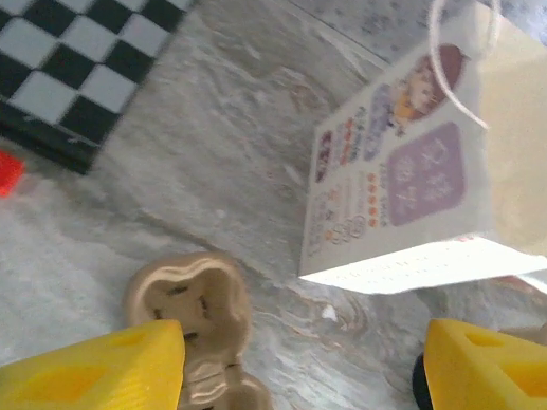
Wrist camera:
1. What's the straight distance from pixel column 232, row 51 over to the white paper bag @ column 452, row 166?
Around 13.8 inches
2. Pixel column 10, row 339 is how far from the camera?
Around 14.4 inches
3. Does pixel column 232, row 51 lie farther from the camera than the white paper bag @ column 452, row 166? Yes or no?
Yes
4. Could you estimate how far pixel column 520, row 119 is from the camera?
Around 12.6 inches
5. Pixel column 406, row 111 is how far from the camera?
Around 14.8 inches
6. quick q: pixel column 138, row 81 under 40 inches from the cam? Yes or no?
Yes
7. Need depth of pixel column 405, row 337 from the camera.
Around 21.7 inches
